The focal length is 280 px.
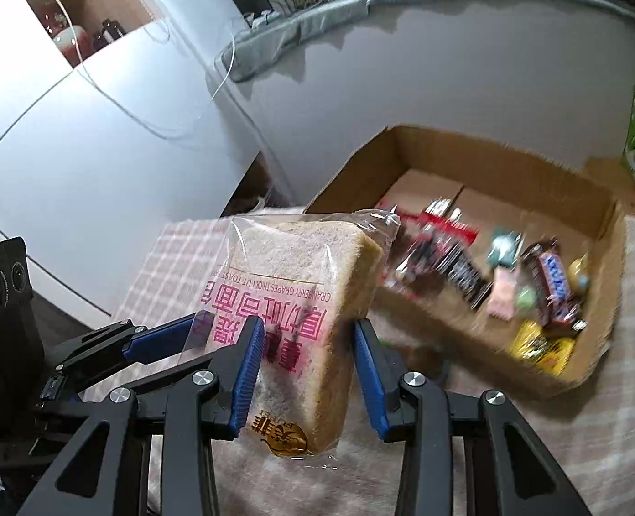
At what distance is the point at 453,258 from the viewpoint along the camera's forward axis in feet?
0.667

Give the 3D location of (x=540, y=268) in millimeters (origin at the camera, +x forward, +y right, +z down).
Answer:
(167, 173, 9)

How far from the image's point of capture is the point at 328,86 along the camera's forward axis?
0.578m

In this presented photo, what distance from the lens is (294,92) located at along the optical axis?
0.614 m

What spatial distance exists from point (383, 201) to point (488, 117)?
0.461m

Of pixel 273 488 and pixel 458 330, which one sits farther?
pixel 273 488

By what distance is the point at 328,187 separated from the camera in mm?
259

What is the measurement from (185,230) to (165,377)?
0.409 meters

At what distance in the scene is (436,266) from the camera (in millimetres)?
206

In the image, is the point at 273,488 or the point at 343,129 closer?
the point at 273,488

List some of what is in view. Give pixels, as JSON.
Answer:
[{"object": "cardboard box", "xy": [595, 221]}]

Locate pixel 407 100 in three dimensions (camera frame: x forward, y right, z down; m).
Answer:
(0.546, 0.209, -0.357)

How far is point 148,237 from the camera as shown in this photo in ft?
1.653

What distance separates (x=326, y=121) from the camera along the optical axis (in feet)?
2.181

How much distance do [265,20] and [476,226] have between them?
2.922 ft

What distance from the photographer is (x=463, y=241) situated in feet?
0.690

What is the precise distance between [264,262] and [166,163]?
54.3 centimetres

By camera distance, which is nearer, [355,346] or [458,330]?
[355,346]
